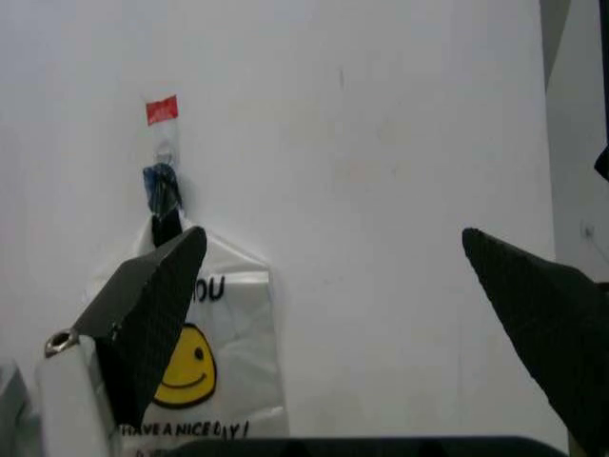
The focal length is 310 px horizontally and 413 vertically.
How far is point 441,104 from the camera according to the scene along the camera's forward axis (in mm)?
400

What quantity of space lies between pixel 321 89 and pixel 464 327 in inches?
11.97

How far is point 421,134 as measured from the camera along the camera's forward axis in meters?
0.404

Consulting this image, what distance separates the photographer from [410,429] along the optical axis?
0.411 meters

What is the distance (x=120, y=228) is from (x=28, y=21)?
297 millimetres

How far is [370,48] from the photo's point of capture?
412mm

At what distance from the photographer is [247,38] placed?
17.21 inches

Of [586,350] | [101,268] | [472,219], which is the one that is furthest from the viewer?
[101,268]

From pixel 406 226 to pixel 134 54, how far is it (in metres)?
0.442

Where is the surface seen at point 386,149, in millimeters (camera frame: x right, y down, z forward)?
(114, -81, 411)

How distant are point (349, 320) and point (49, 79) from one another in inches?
21.43

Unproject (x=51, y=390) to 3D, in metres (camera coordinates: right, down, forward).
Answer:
(-0.050, 0.024, 0.061)

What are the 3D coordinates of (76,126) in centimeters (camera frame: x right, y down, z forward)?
(-35.4, -12.2, 48.1)

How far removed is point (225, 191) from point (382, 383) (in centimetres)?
29.4

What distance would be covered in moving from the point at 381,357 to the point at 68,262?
1.612ft

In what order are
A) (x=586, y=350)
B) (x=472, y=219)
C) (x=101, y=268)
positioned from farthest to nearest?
1. (x=101, y=268)
2. (x=472, y=219)
3. (x=586, y=350)

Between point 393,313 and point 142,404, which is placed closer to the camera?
point 142,404

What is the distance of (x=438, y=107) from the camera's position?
15.77 inches

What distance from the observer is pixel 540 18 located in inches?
15.05

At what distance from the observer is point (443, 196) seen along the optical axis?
401 mm

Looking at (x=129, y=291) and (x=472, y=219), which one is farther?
(x=472, y=219)

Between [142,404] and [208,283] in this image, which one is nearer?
[142,404]

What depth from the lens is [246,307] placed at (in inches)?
16.53
